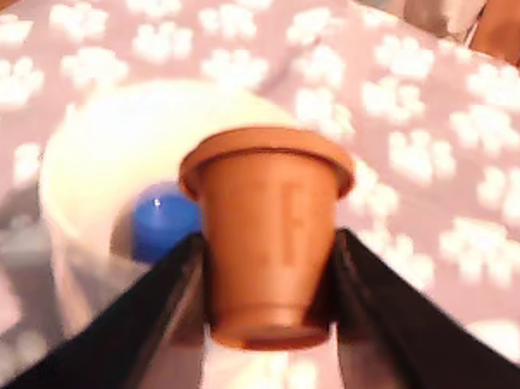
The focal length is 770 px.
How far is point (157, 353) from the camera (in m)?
0.089
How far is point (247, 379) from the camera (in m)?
0.237
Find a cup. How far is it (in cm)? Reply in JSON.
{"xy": [269, 185], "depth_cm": 12.2}
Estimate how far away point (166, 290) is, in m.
0.105
